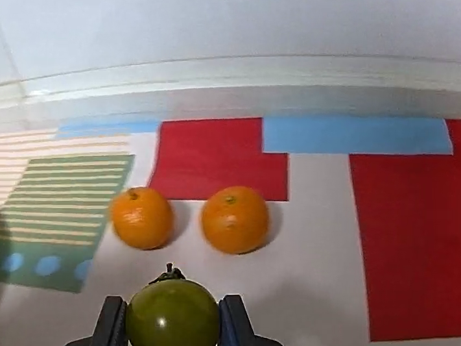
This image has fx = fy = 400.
Which of the green tomato at [171, 319] or the orange at [236, 219] has the larger y coordinate if y increases upward in the image?
the orange
If a cord tied at the lens exactly reached the orange at [236, 219], would it be too short for the green tomato at [171, 319]?
no
Suppose someone insists the orange at [236, 219] is not closer to the camera than the green tomato at [171, 319]. Are they wrong or right?
right
